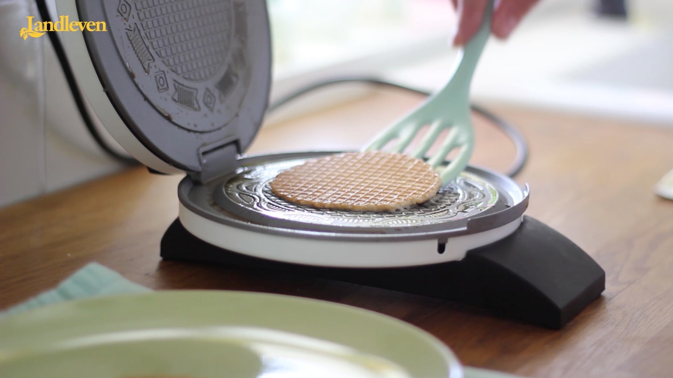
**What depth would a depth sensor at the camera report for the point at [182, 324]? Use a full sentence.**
Relative to the camera, the point at [182, 324] sits at a depth of 24.2 inches.

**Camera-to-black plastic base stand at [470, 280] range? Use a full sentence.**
Measured from the camera, the black plastic base stand at [470, 280] is 26.6 inches away.

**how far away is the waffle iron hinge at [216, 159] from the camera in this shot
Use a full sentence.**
From where the picture was taken, the waffle iron hinge at [216, 159] is about 30.4 inches away.

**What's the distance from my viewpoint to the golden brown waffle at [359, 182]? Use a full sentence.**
The range from the camera to the golden brown waffle at [359, 182] is 29.1 inches.

